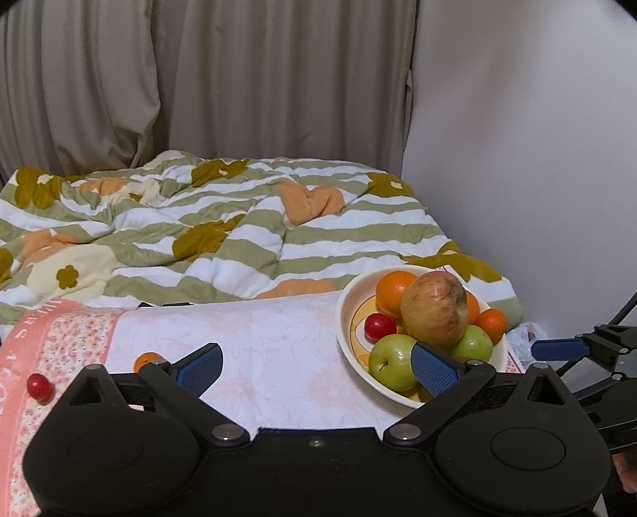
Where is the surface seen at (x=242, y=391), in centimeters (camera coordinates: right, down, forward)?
(-7.2, 12.4, 25.5)

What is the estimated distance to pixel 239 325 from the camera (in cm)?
31.7

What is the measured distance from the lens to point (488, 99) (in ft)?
2.446

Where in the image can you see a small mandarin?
[146,359]

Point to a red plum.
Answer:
(39,386)

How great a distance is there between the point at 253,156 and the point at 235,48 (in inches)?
21.19

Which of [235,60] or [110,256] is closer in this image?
[110,256]

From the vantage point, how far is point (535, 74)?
54.1 cm

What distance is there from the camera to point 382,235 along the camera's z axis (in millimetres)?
821

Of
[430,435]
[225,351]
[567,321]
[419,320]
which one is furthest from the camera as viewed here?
[567,321]

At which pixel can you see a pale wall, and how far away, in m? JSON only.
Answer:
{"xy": [539, 158], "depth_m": 0.617}

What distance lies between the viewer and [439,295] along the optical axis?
0.807 ft

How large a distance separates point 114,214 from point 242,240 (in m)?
0.480

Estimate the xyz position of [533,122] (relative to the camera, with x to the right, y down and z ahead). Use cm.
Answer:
(58.5, -38.5, 60.5)

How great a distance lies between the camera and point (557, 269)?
60.0cm

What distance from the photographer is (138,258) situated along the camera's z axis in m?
0.645

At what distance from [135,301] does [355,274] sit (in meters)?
0.470

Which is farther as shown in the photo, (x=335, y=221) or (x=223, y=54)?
(x=223, y=54)

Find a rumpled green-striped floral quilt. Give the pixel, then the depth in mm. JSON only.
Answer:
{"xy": [237, 231], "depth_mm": 708}

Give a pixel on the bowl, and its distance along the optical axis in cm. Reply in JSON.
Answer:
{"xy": [344, 315], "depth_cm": 30.9}

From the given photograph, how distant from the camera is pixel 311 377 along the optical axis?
0.276 m

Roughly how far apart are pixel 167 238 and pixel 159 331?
1.595ft
